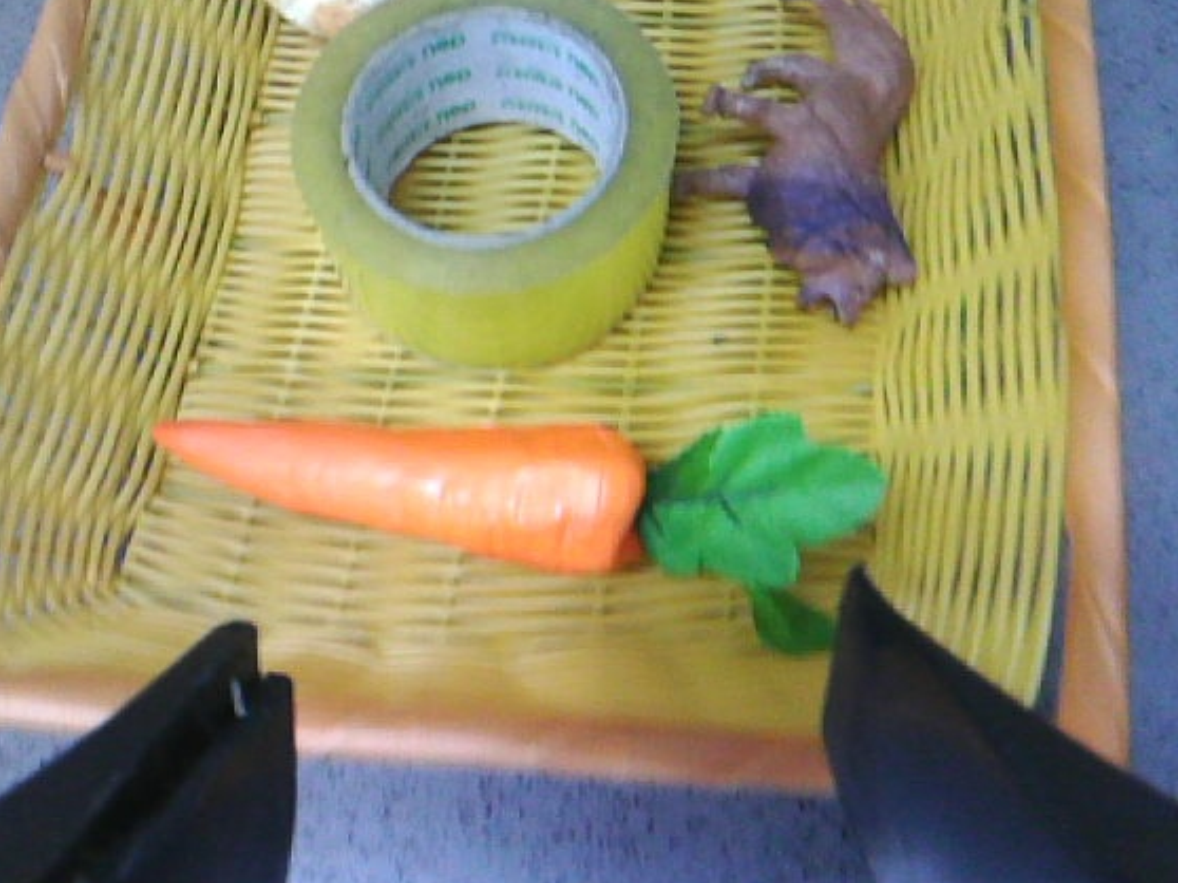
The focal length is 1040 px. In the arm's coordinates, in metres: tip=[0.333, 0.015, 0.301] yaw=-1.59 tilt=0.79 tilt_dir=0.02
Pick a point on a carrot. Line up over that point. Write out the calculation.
Carrot: at (545, 497)
Where the gripper would land: (581, 780)
Error right in the picture: about -0.006 m
Error up in the picture: about 0.068 m
Picture right, in the arm's axes = (cos(yaw), sin(yaw)) = (cos(-1.59), sin(-1.59)) = (-0.019, -1.000)
Picture up, in the arm's axes = (-sin(yaw), cos(yaw)) = (1.000, -0.019)
Move = error right * picture right + error up * picture up = -0.006 * (-0.019, -1.000) + 0.068 * (1.000, -0.019) = (0.068, 0.005) m
Goal = tip + move = (0.333, 0.015) + (0.068, 0.005) = (0.401, 0.020) m
Length of the move = sqrt(0.068^2 + 0.005^2) = 0.068 m
Already lined up (within 0.02 m)? 0.068 >= 0.02, so no
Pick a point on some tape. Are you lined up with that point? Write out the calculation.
Tape: at (465, 49)
Where the gripper would land: (581, 780)
Error right in the picture: about -0.028 m
Error up in the picture: about 0.215 m
Picture right, in the arm's axes = (cos(yaw), sin(yaw)) = (cos(-1.59), sin(-1.59)) = (-0.019, -1.000)
Picture up, in the arm's axes = (-sin(yaw), cos(yaw)) = (1.000, -0.019)
Move = error right * picture right + error up * picture up = -0.028 * (-0.019, -1.000) + 0.215 * (1.000, -0.019) = (0.216, 0.024) m
Goal = tip + move = (0.333, 0.015) + (0.216, 0.024) = (0.549, 0.039) m
Length of the move = sqrt(0.216^2 + 0.024^2) = 0.217 m
Lined up (within 0.02 m)? 0.217 >= 0.02, so no
